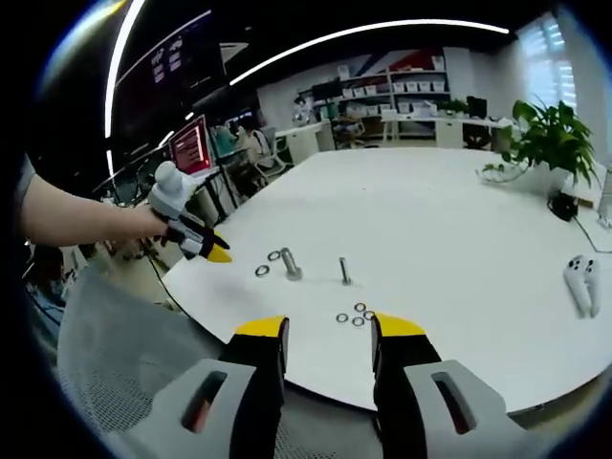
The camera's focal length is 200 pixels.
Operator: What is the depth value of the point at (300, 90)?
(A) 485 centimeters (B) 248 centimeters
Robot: (A) 485 centimeters
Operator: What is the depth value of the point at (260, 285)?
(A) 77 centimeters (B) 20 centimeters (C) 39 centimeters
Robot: (C) 39 centimeters
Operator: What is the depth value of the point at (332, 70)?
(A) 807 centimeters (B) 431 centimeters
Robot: (B) 431 centimeters
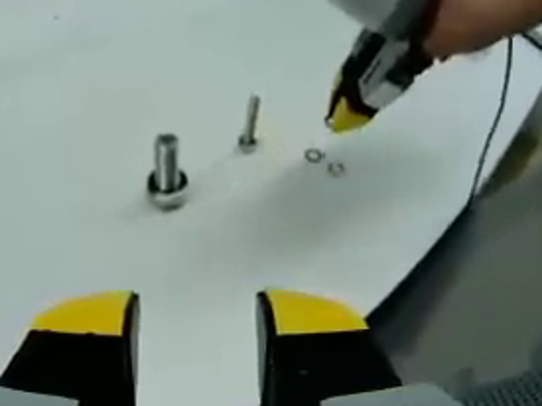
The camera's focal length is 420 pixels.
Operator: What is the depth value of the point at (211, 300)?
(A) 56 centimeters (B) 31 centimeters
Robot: (B) 31 centimeters
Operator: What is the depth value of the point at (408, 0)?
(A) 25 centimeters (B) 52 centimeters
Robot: (A) 25 centimeters
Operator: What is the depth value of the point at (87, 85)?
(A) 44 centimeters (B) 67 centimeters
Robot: (A) 44 centimeters
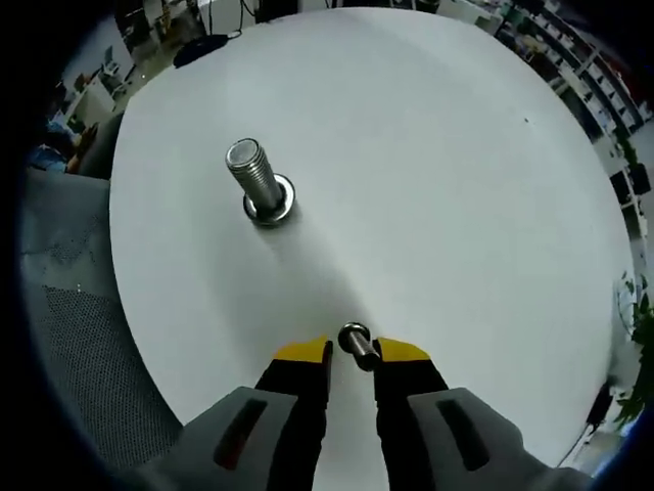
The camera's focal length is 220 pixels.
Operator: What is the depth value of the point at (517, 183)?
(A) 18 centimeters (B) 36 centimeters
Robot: (A) 18 centimeters
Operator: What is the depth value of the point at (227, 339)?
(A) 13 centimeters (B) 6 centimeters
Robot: (A) 13 centimeters
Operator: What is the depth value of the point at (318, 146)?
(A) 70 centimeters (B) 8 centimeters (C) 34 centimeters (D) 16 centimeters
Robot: (D) 16 centimeters
